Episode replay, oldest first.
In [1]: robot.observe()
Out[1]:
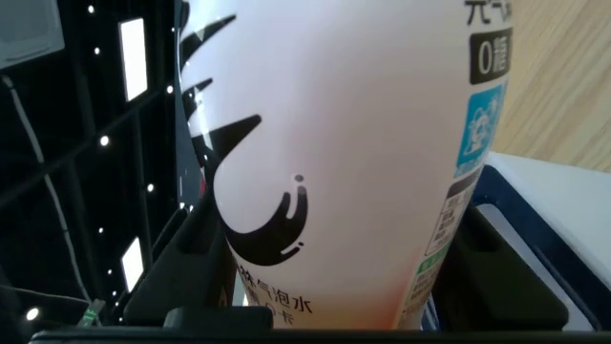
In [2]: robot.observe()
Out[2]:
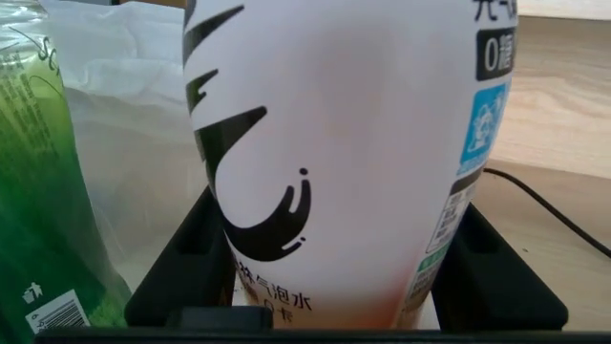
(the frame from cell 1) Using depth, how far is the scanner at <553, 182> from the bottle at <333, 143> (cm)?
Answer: 10.7 centimeters
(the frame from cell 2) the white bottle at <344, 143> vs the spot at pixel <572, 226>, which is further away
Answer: the spot at pixel <572, 226>
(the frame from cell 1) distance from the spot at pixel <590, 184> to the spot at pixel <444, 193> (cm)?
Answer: 10.1 centimeters
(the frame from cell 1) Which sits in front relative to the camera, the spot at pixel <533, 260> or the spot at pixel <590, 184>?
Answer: the spot at pixel <533, 260>
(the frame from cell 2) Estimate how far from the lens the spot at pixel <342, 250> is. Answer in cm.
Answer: 6.4 centimeters
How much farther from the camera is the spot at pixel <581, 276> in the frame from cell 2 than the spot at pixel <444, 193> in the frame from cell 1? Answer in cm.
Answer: 13.6 centimeters
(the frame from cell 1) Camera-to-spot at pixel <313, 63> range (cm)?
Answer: 4.9 centimeters
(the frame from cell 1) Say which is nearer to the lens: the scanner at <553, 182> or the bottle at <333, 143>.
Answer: the bottle
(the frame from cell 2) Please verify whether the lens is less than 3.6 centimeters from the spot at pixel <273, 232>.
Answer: no
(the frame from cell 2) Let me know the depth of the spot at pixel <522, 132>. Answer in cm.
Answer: 32.7 centimeters
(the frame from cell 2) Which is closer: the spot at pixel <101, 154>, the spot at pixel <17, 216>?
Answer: the spot at pixel <17, 216>
